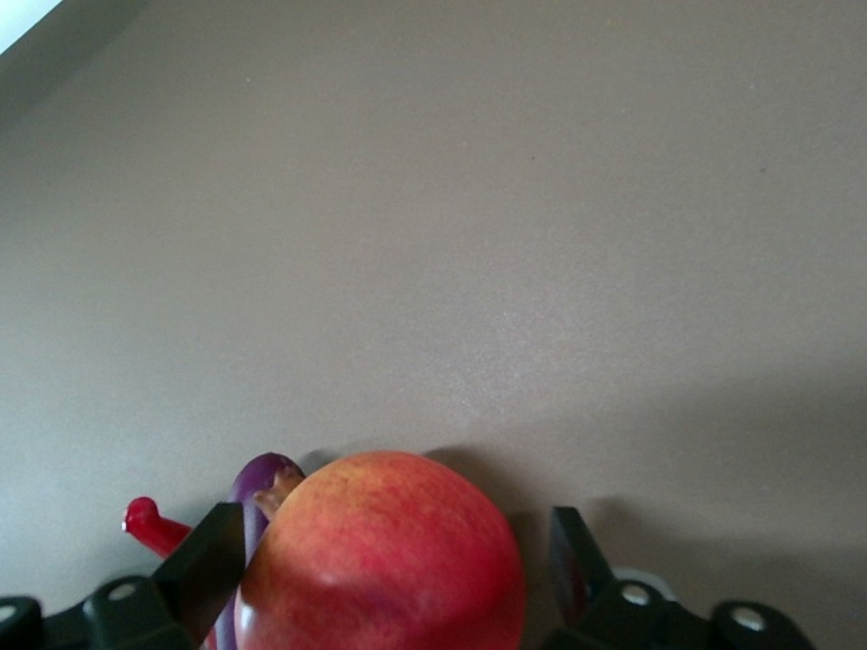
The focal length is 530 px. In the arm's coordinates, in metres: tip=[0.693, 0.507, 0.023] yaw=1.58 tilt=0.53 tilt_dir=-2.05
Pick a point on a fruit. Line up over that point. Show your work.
Fruit: at (386, 555)
Going straight down, the gripper lands at: (402, 517)
Offset right in the image ≈ 0.019 m, after correcting for the viewing angle (in raw pixels, the point is left of the landing spot)
Offset up in the image ≈ 0.001 m
Image right, in the arm's axes = (cos(yaw), sin(yaw)) = (cos(1.58), sin(1.58)) = (-0.009, 1.000)
Image up, in the arm's axes = (-sin(yaw), cos(yaw)) = (-1.000, -0.009)
Move = offset right × image right + offset up × image up = 0.019 × (-0.009, 1.000) + 0.001 × (-1.000, -0.009) = (-0.001, 0.019) m
Goal = tip + move = (0.693, 0.507) + (-0.001, 0.019) = (0.692, 0.526) m
Distance to move = √((-0.001)² + 0.019²) = 0.019 m
Lined up before moving (within 0.02 m)? 0.019 < 0.02, so yes
